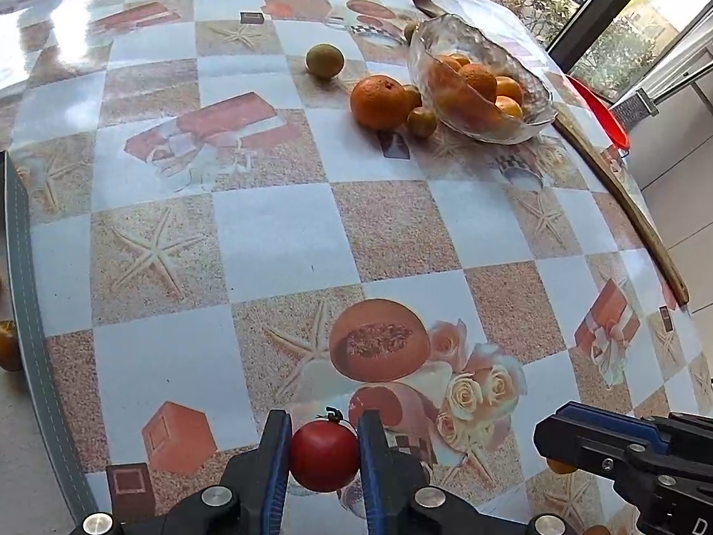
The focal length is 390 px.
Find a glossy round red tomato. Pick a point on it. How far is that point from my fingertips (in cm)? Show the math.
Where the fingertips would meet: at (324, 423), depth ≈ 13.1 cm
Glossy round red tomato: at (326, 447), depth ≈ 11.3 cm
Forward = object depth - fingertip depth = 11.3 - 13.1 = -1.8 cm
Right of the fingertips ≈ 0.1 cm
Down from the fingertips ≈ 0.3 cm
Total distance = √(forward² + right² + down²) = √((-1.8)² + 0.1² + 0.3²) = 1.8 cm
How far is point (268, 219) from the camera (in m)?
0.196
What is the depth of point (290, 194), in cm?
20.4
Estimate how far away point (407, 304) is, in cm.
20.0
